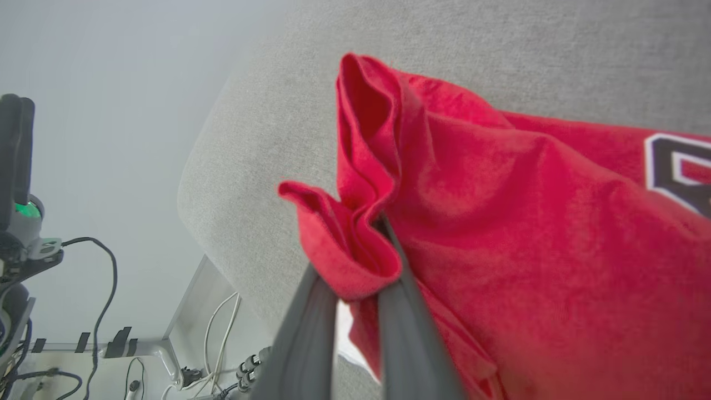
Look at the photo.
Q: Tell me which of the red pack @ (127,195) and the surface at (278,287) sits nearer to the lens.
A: not in view
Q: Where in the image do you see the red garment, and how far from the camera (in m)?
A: (500,233), 0.13 metres
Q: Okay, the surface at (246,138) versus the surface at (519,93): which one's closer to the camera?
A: the surface at (519,93)
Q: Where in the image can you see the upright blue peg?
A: not visible
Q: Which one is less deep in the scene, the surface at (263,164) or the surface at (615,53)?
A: the surface at (615,53)
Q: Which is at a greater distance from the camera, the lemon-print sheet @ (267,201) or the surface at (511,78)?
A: lemon-print sheet not visible
